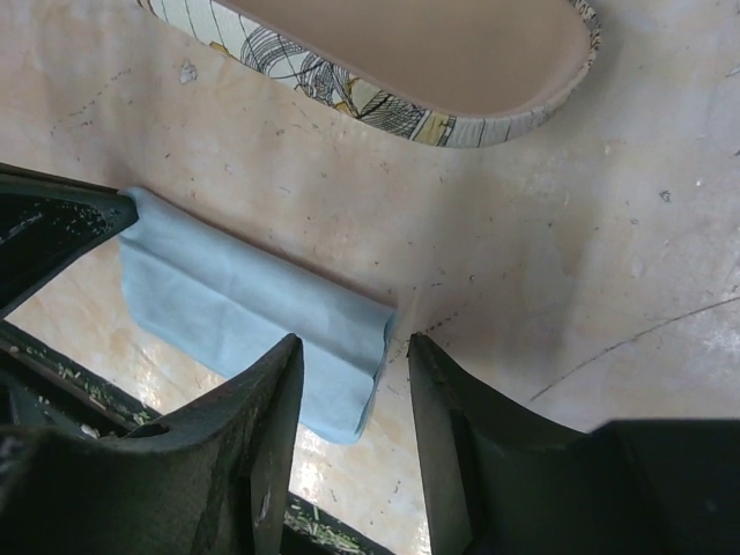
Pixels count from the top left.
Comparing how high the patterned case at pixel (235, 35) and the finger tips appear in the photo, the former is higher.
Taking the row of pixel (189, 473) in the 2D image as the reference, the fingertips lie above it.
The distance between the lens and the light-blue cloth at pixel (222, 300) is 19.0 centimetres.
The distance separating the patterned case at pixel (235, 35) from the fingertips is 9.4 centimetres.
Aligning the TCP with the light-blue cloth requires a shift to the left.
